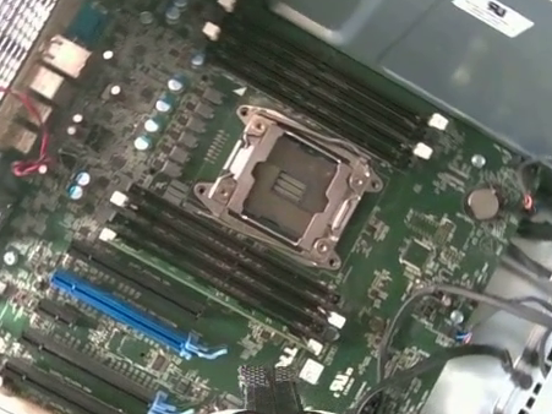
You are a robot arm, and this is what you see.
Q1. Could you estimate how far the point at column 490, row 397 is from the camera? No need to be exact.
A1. 0.34 m

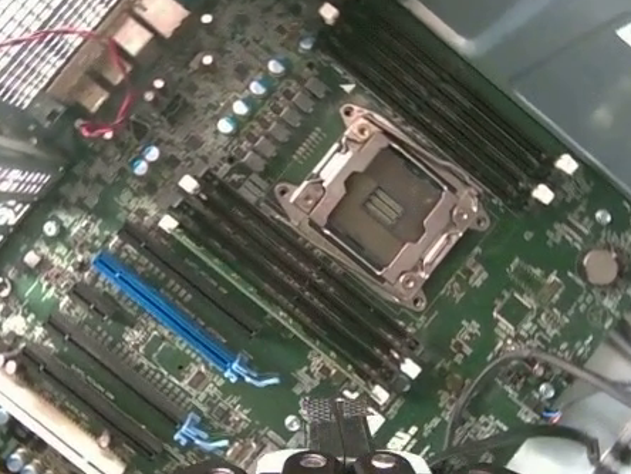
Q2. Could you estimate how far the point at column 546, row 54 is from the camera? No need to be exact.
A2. 0.25 m

